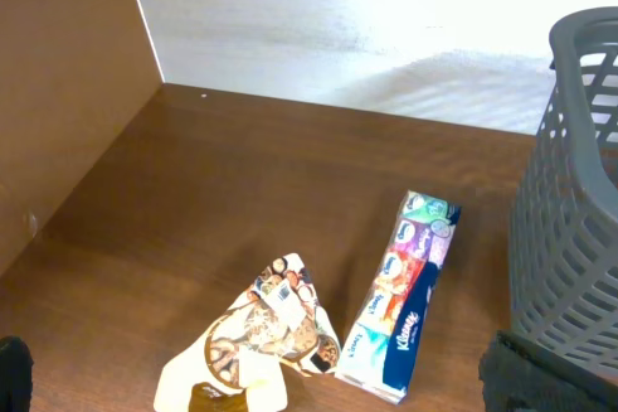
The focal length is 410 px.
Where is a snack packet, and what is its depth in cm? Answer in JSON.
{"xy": [222, 387], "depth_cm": 43.6}
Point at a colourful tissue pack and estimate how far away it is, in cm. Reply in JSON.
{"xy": [379, 353], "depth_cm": 42.6}
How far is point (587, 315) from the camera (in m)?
0.349
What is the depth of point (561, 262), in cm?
34.0
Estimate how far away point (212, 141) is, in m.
0.742
